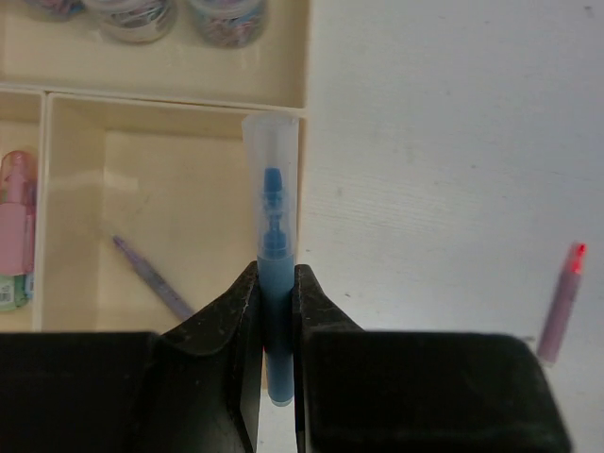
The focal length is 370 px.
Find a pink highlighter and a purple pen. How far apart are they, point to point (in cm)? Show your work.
Pink highlighter: pixel (17, 170), depth ≈ 24.8 cm
Purple pen: pixel (175, 302), depth ≈ 27.5 cm
Difference in the image plane ≈ 13.7 cm
Depth difference = 27.5 - 24.8 = 2.7 cm
Distance = √(difference in the image plane² + depth difference²) = √(13.7² + 2.7²) = 14.0 cm
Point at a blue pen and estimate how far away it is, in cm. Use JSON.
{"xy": [269, 132], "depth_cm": 8.1}
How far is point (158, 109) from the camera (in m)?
0.217
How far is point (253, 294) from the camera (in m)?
0.107
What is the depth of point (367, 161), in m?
0.293
